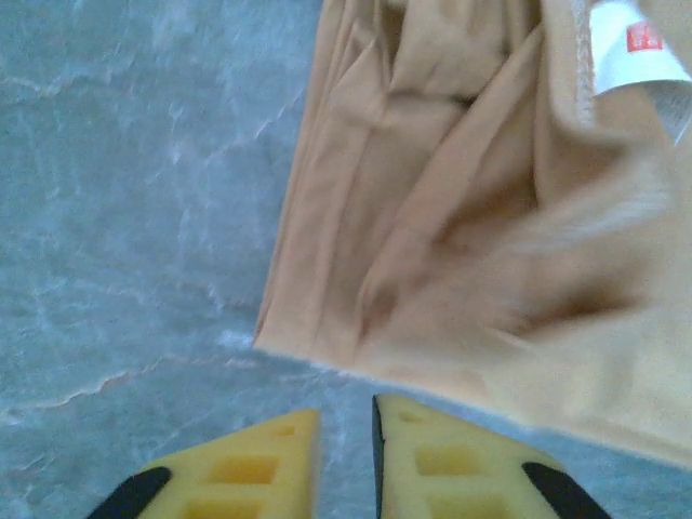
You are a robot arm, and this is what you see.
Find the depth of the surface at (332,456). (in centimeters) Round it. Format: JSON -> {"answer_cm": 18}
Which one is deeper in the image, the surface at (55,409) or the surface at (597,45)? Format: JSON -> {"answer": "surface at (55,409)"}
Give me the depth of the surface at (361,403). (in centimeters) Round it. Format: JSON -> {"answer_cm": 18}
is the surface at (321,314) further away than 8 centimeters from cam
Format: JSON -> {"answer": true}
